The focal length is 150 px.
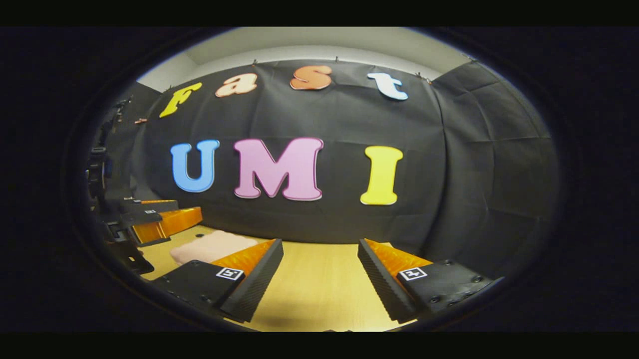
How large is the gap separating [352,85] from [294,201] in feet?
2.036

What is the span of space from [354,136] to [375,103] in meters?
0.213

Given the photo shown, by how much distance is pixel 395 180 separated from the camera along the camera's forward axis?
0.580 meters

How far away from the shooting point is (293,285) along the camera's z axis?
42.3cm

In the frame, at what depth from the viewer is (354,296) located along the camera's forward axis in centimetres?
37.0

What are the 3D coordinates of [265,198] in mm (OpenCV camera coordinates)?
(-222, 31, 589)

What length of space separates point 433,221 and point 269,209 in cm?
85.9

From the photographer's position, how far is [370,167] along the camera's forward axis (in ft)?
1.843

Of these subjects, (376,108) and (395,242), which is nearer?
(376,108)

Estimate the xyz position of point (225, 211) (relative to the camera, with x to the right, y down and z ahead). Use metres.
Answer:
(-0.452, 0.107, 0.610)

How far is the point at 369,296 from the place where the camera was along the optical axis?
0.362 metres

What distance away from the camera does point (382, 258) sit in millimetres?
99

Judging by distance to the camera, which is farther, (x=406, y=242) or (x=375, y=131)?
(x=406, y=242)

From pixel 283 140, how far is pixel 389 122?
43.4cm

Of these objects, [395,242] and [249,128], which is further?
[395,242]

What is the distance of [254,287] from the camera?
0.066 meters

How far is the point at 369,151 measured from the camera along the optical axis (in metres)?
0.542

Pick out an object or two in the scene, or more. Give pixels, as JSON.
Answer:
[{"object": "suitcase", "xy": [212, 247]}]
